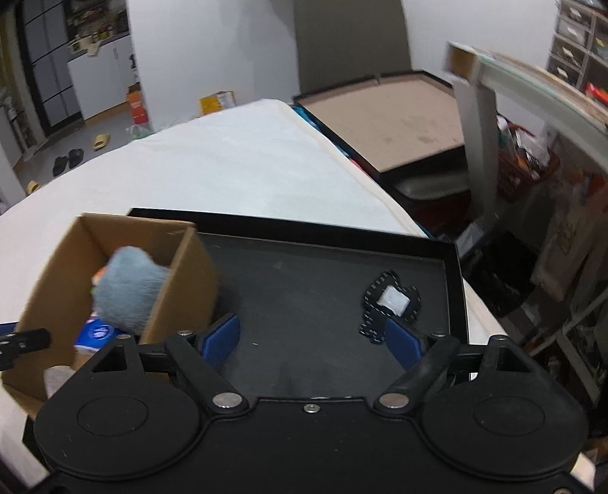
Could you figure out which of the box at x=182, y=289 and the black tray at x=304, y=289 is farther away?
The black tray is further.
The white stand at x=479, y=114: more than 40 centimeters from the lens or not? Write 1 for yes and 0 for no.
0
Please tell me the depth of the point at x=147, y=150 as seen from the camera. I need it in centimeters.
Around 52.2 centimeters.
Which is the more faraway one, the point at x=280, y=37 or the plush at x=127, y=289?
The more distant is the point at x=280, y=37.
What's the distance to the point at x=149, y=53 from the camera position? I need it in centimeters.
Looks like 100.7 centimeters.
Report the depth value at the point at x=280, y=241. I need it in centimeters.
32.9 centimeters.
